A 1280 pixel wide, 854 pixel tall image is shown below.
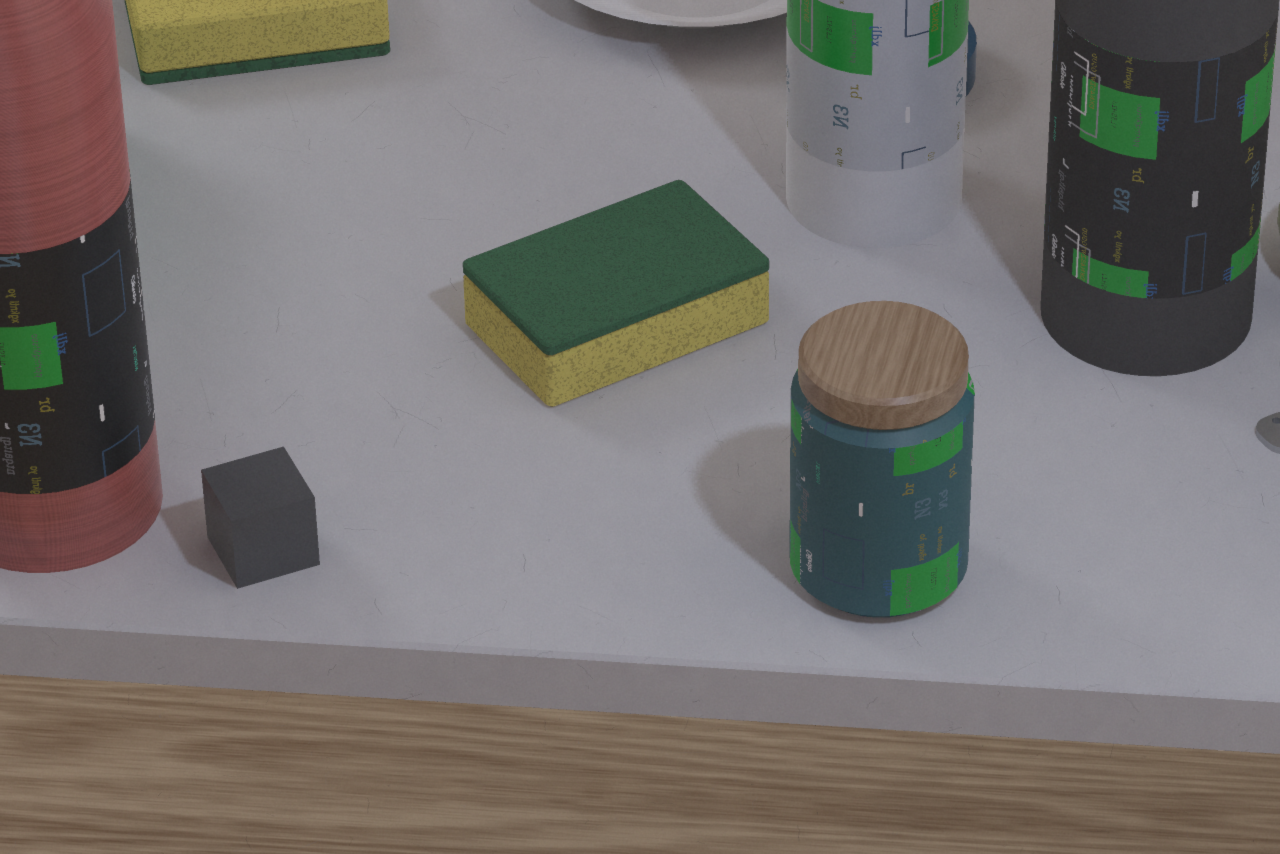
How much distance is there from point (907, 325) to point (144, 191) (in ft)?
1.361

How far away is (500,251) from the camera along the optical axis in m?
1.917

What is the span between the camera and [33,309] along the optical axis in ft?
5.685

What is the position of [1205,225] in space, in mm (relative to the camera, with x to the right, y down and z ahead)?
(226, -81, 1855)

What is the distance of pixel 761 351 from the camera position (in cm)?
191.6

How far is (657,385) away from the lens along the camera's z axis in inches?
74.78

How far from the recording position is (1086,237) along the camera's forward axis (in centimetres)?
187.0

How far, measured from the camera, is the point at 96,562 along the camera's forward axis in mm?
1816

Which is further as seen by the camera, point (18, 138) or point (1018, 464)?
point (1018, 464)

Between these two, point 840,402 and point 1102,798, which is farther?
point 1102,798

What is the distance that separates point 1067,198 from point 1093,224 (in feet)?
0.052

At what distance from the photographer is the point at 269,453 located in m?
1.814

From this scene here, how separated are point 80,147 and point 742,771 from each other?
4.623 feet

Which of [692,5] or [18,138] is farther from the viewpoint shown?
[692,5]

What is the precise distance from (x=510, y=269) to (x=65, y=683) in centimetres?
128.2

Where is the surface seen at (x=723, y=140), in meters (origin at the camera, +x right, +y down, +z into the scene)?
(0.037, -0.126, 2.035)

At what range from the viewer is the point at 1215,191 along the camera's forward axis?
1.847 meters
